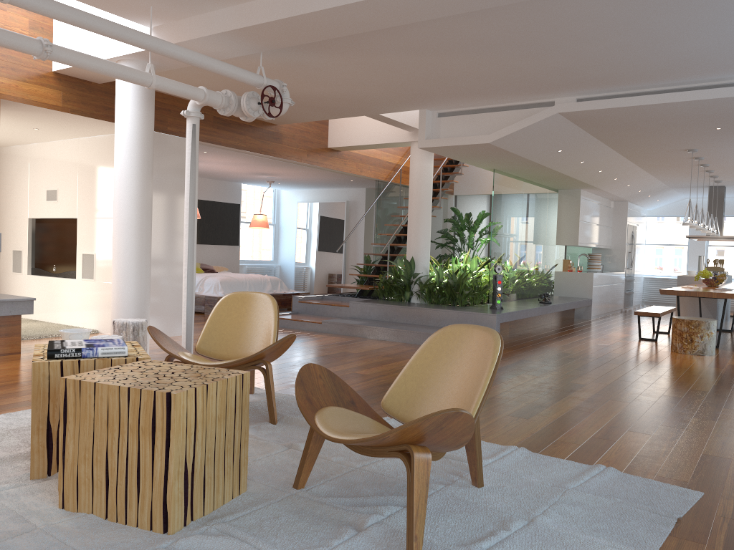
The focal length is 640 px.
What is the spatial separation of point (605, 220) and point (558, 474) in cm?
1051

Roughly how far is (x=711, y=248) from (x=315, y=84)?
38.8ft

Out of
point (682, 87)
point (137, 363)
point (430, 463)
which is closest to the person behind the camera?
point (430, 463)

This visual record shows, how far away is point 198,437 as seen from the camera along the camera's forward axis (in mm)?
2387

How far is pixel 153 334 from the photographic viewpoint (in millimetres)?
3876

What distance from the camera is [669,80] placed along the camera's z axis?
19.1 feet

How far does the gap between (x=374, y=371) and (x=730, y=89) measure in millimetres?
4017

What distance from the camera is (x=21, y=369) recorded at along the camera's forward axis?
16.8ft

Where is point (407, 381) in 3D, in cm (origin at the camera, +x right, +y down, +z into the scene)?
(18, 48, 285)

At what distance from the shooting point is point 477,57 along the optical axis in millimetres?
5336

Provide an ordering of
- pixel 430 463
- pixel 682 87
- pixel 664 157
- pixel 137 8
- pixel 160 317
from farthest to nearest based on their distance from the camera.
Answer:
pixel 664 157 > pixel 160 317 > pixel 682 87 > pixel 137 8 > pixel 430 463

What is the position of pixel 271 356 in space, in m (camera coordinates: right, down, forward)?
(-0.59, 0.51, 3.94)

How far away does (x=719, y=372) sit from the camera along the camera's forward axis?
615 centimetres

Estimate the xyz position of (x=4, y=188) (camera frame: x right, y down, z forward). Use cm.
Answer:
(-483, -115, 847)

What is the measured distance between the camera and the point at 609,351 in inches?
287

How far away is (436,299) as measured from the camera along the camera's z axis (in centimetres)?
861

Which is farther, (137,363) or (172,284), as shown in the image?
(172,284)

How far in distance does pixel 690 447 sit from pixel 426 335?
3.82 metres

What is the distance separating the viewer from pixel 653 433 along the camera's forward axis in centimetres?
387

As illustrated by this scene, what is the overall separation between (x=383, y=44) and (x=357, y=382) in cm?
271

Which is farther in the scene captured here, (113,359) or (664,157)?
(664,157)

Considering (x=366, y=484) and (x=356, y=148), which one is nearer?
(x=366, y=484)

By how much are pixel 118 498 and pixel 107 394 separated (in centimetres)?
39
